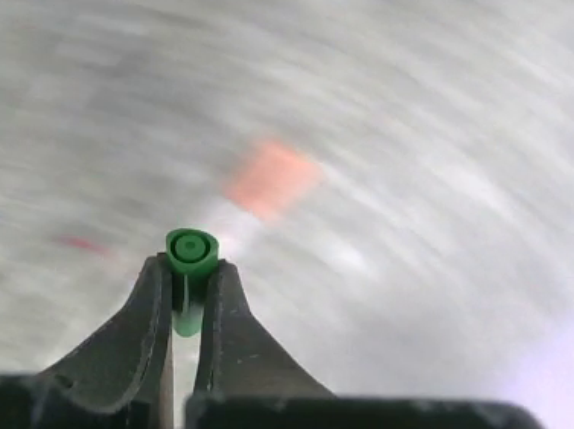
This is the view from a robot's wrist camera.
I'm wondering how far the green pen cap at <191, 251> is from the surface at <474, 244>. Answer in centimetres.
Answer: 28.9 cm.
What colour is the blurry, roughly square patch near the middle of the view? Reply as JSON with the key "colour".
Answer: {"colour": "orange"}
What's the z-distance of the surface at <570, 227> from the camera in centimetres?
Answer: 43.6 cm.
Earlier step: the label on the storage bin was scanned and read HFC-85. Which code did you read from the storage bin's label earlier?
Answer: HFC-85
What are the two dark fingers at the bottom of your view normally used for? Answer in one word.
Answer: Gripping
Let me know the depth of the surface at <101, 133>. Answer in centimetres.
Answer: 19.3 cm.
Range to the surface at <166, 260> in centimetres?
Answer: 13.4 cm.
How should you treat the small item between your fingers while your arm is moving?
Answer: Keep a steady, gentle grip
